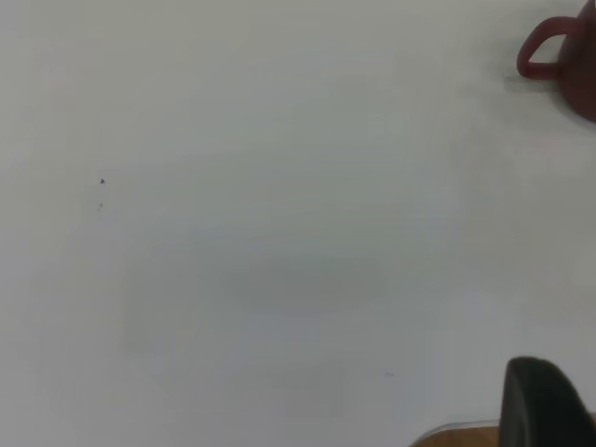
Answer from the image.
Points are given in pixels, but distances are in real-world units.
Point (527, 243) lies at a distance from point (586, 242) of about 1.7 inches.
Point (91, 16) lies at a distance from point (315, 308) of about 13.0 inches.
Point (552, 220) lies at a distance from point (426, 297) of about 4.5 inches.
